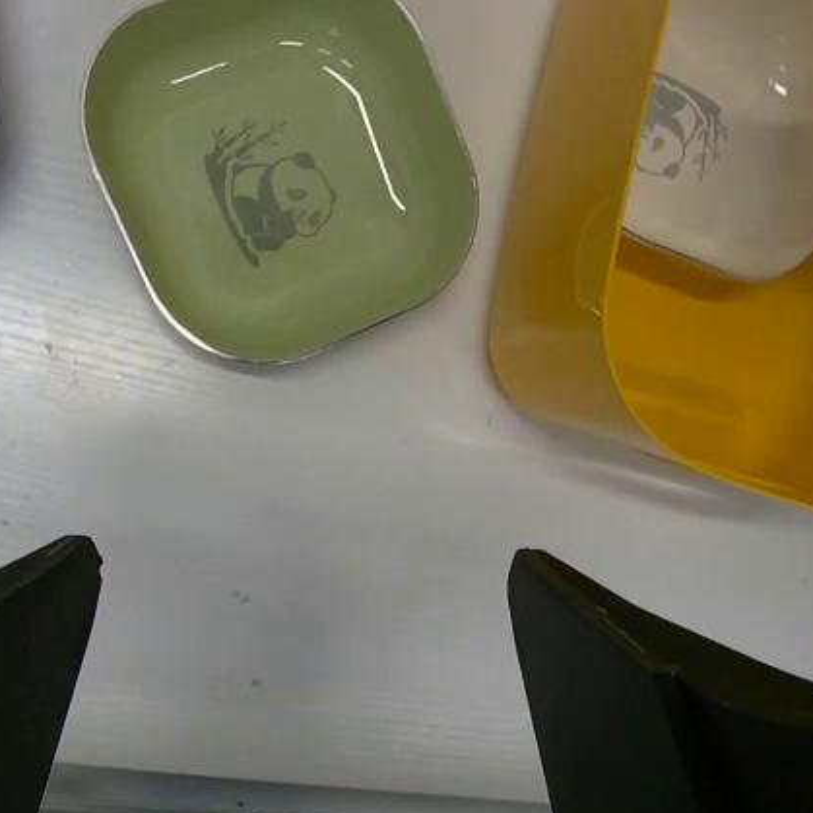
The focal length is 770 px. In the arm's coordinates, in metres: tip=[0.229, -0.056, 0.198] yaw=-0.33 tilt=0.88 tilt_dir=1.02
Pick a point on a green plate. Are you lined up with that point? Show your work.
Green plate: pixel (274, 175)
Going straight down, the gripper lands at: (204, 497)
Offset right in the image ~ 0.029 m
Offset up in the image ~ 0.139 m
Image right, in the arm's axes = (cos(yaw), sin(yaw)) = (cos(-0.33), sin(-0.33)) = (0.946, -0.324)
Image up, in the arm's axes = (-sin(yaw), cos(yaw)) = (0.324, 0.946)
Move = offset right * image right + offset up * image up = 0.029 * (0.946, -0.324) + 0.139 * (0.324, 0.946) = (0.072, 0.122) m
Goal = tip + move = (0.229, -0.056) + (0.072, 0.122) = (0.301, 0.066) m
Length of the move = sqrt(0.072**2 + 0.122**2) = 0.142 m
Lined up (within 0.02 m)? 0.142 >= 0.02, so no
